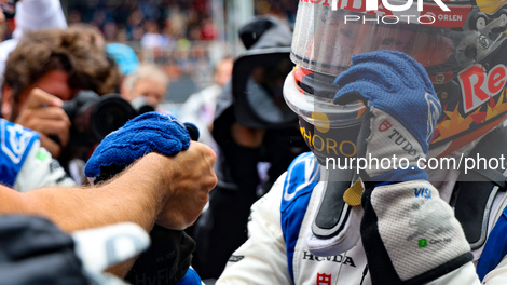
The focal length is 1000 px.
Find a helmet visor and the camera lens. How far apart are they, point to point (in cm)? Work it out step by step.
Helmet visor: at (395, 34), depth ≈ 125.7 cm
Camera lens: at (110, 114), depth ≈ 154.8 cm
Difference in the image plane ≈ 43.6 cm
Depth difference = 154.8 − 125.7 = 29.1 cm
Distance = √(difference in the image plane² + depth difference²) = √(43.6² + 29.1²) = 52.4 cm
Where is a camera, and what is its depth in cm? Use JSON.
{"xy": [105, 117], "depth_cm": 155.2}
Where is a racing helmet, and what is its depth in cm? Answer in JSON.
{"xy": [423, 8], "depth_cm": 124.8}
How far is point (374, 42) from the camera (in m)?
1.262
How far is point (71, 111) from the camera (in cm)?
175.6
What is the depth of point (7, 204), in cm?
101.7
